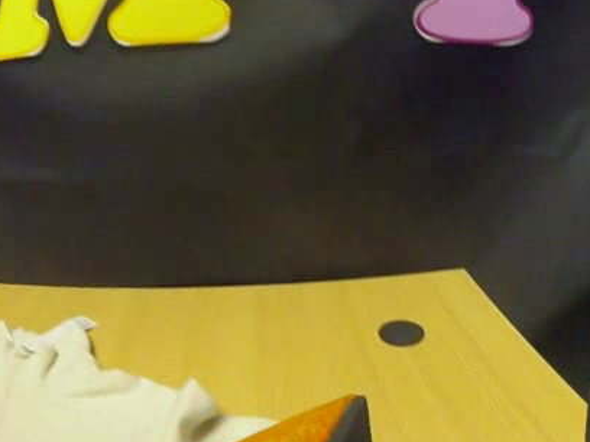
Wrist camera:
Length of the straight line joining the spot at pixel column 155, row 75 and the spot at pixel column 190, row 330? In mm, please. 356
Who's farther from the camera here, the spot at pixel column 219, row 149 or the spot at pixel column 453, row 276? spot at pixel column 453, row 276
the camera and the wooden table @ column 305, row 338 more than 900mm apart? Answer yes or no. no
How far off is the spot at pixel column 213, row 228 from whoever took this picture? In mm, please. 650
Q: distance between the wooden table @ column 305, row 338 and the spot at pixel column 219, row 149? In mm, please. 285
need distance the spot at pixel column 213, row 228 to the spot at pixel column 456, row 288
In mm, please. 365
